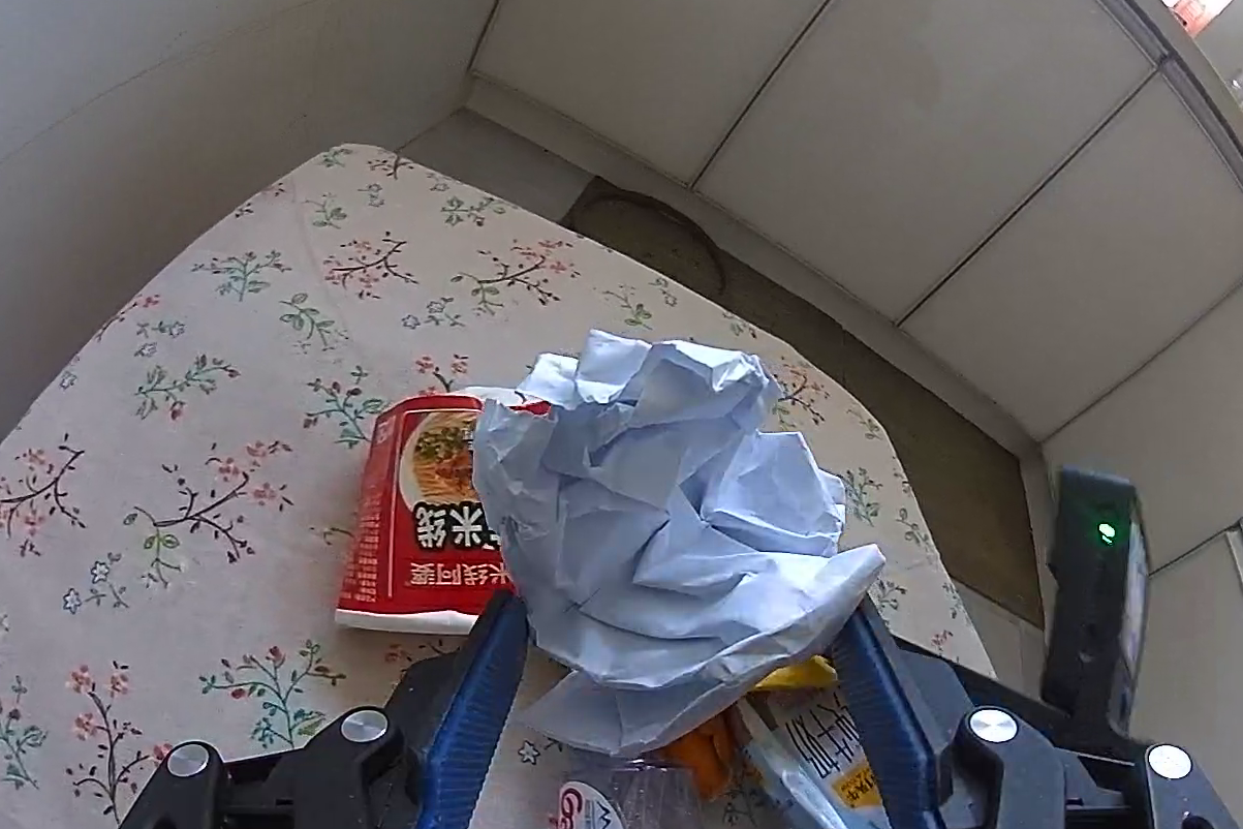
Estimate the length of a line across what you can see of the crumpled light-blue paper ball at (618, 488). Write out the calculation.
Real span: about 6.9 cm
Opposite edges: (542, 357), (739, 696)
Apparent span = sqrt((739 - 542)^2 + (696 - 357)^2) = 392 px
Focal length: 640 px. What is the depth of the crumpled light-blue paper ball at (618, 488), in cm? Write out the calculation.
Depth = focal length * real span / apparent span = 640 * 6.9 / 392 = 11.3 cm
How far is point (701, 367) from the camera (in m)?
0.10
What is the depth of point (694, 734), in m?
0.25
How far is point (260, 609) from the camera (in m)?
0.20
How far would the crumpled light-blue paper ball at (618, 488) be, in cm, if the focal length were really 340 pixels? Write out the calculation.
Depth = focal length * real span / apparent span = 340 * 6.9 / 392 = 6.0 cm
